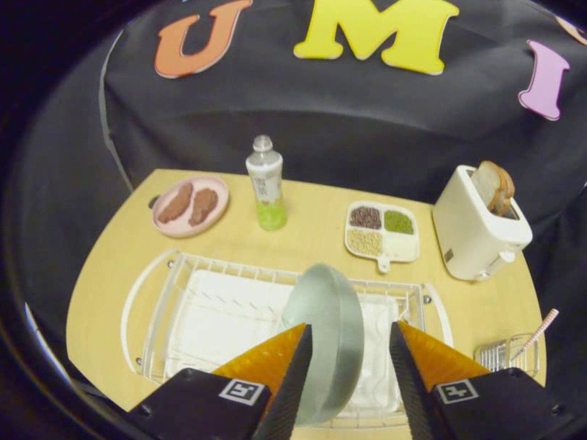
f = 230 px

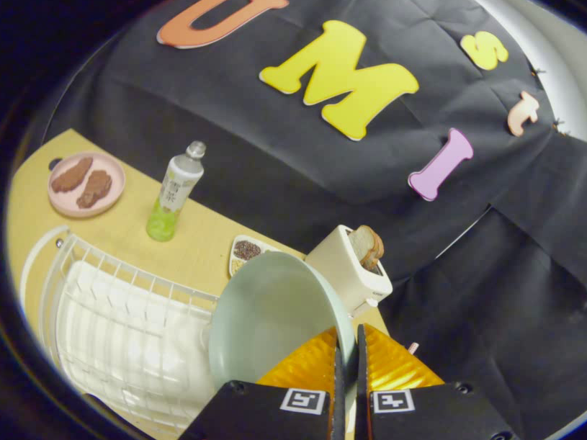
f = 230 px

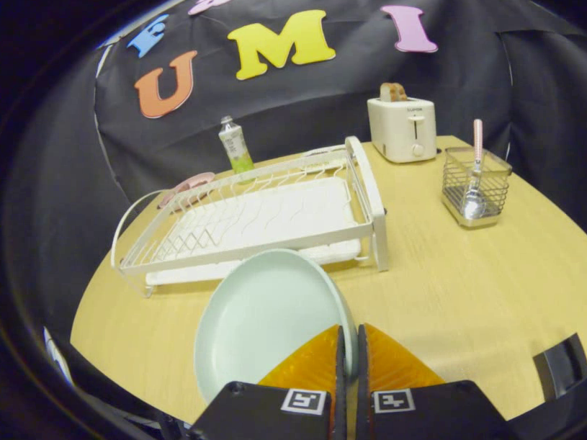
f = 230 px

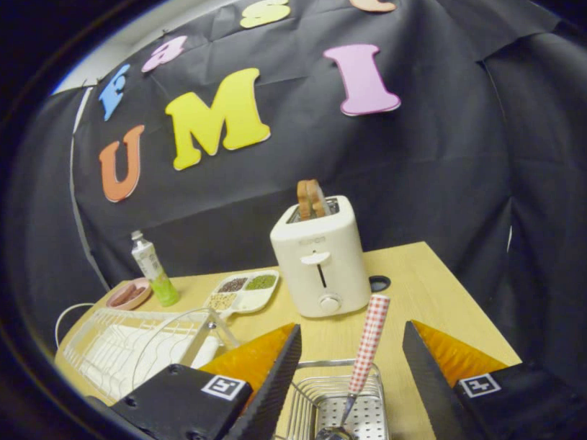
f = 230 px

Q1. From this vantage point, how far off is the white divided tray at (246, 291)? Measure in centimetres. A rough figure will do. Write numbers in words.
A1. forty-six centimetres

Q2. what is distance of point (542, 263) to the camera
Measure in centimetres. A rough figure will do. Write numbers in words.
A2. thirty-three centimetres

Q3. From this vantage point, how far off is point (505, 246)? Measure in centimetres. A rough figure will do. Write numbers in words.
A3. fifty centimetres

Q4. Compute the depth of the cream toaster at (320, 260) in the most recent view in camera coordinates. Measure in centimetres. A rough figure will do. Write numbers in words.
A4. twenty-eight centimetres

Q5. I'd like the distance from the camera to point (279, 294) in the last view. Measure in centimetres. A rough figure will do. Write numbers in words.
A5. forty-three centimetres

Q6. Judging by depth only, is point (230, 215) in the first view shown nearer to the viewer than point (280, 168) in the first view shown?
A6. nope

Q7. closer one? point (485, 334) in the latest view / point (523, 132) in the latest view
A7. point (485, 334) in the latest view

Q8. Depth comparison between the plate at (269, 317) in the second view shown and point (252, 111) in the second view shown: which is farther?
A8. point (252, 111) in the second view shown

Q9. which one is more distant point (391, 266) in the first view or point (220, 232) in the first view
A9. point (220, 232) in the first view

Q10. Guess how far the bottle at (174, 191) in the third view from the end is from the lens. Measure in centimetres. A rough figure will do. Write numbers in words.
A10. thirty-six centimetres

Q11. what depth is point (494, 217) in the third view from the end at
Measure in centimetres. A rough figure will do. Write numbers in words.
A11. seventy centimetres

